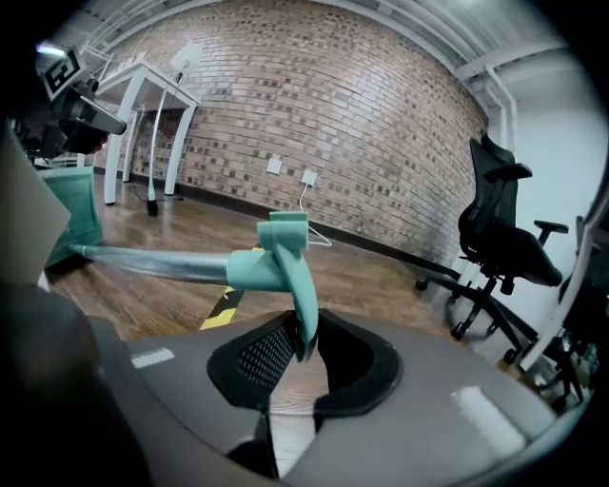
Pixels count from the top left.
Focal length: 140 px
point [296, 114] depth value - 81.1 centimeters
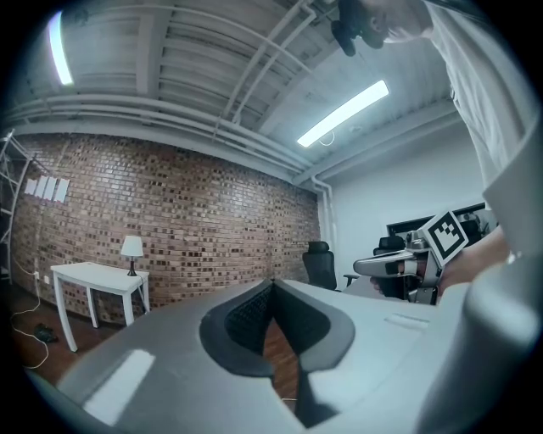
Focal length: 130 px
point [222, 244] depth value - 157.6 centimeters
